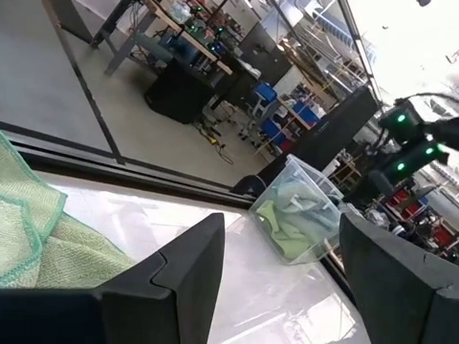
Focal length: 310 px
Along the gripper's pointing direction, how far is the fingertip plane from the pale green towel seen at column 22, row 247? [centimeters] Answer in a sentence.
The axial distance from the jaws to the pale green towel seen at column 22, row 247 is 10.6 centimeters.
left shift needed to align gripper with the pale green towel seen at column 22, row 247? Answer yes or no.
yes
